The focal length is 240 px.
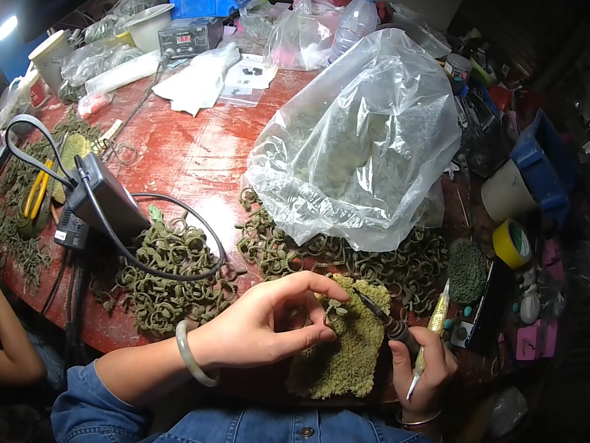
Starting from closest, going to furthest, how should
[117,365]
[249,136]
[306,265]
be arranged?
1. [117,365]
2. [306,265]
3. [249,136]

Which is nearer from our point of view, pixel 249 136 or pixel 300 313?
pixel 300 313

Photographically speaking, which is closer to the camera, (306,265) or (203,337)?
(203,337)

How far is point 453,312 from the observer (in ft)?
0.975

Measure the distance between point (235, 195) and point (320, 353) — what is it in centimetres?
22.0

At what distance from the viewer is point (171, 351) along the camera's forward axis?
0.572 ft

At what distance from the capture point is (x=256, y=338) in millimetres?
172

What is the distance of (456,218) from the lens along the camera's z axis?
1.157ft

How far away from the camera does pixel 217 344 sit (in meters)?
0.168

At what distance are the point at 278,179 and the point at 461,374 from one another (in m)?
0.409

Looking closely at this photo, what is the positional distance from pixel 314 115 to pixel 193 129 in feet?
0.685

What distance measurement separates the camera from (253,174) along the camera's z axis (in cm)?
26.8

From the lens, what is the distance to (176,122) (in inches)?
13.67

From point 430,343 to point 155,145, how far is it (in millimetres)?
463

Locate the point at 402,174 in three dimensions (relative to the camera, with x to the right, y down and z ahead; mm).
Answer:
(107, -47, 219)

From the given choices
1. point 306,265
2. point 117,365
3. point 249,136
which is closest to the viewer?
point 117,365

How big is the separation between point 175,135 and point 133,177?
0.317 feet

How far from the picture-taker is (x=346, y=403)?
23.5 cm

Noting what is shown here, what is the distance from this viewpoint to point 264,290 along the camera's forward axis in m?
0.193

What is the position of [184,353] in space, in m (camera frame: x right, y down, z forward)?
(-0.092, 0.109, 0.163)

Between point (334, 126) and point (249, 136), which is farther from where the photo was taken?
point (249, 136)

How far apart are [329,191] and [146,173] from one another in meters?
0.267

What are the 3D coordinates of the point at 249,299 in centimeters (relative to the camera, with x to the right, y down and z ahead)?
(-3.8, 6.4, 19.0)
